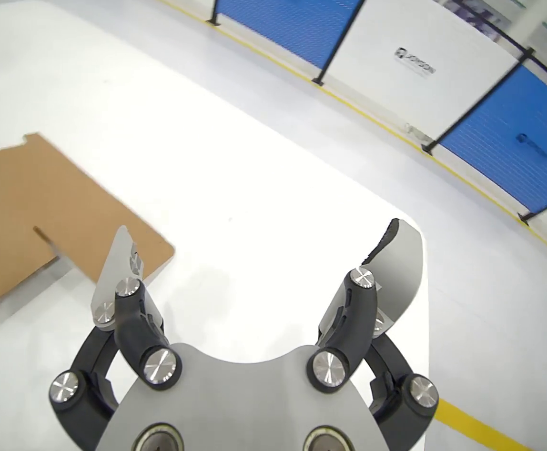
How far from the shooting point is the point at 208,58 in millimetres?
1962

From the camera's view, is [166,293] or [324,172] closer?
[166,293]

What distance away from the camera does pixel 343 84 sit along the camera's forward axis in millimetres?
2480

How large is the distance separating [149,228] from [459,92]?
3.026m

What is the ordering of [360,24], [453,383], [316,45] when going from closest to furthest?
[453,383] → [360,24] → [316,45]

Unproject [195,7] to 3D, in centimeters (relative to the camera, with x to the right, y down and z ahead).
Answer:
(-94.2, -262.1, 242.3)

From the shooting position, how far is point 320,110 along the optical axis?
7.169 feet

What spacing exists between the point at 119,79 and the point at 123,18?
256.0 centimetres

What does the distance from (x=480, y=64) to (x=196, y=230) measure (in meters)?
2.970

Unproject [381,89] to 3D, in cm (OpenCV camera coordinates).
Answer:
(113.7, -143.9, 239.2)

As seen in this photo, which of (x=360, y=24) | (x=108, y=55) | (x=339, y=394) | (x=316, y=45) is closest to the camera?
(x=339, y=394)

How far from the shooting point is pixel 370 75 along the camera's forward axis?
7.635 feet

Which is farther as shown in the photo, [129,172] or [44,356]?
[129,172]

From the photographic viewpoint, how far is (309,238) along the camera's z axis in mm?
322

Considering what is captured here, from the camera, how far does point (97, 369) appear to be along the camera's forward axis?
7.5 cm

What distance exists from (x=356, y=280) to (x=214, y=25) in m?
3.446

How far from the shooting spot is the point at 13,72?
274mm

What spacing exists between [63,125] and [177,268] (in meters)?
0.253

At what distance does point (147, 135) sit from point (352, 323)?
35.3 cm

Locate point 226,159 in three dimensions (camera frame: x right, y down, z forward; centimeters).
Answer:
(-7.9, -9.9, 34.3)

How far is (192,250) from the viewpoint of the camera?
249mm

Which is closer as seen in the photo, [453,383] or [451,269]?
[453,383]

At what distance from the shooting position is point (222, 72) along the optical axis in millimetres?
1910
